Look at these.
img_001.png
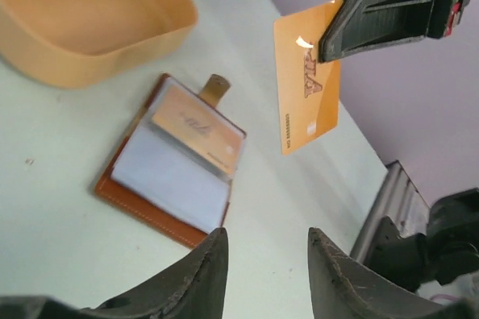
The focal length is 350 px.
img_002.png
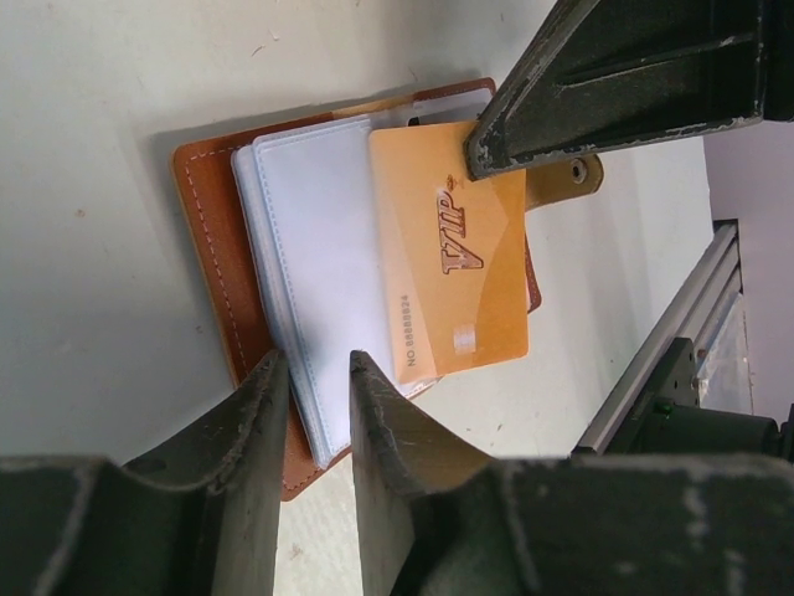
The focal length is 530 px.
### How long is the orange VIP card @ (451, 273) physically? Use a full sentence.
The estimate for the length of the orange VIP card @ (451, 273) is 86 millimetres.

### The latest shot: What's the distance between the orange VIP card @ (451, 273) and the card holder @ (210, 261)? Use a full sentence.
Between the orange VIP card @ (451, 273) and the card holder @ (210, 261), the distance is 87 millimetres.

